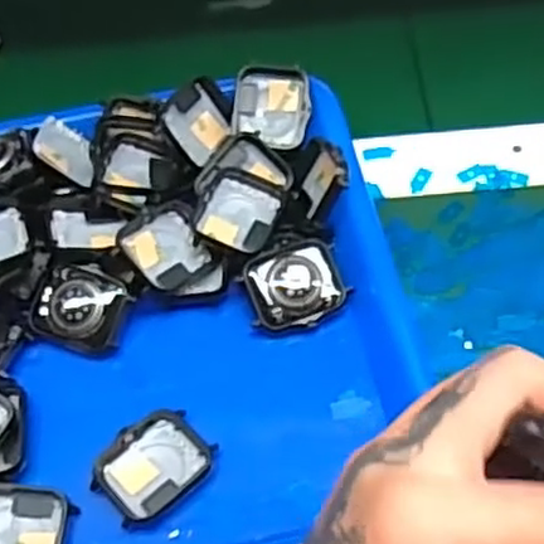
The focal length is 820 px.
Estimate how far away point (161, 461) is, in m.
0.339
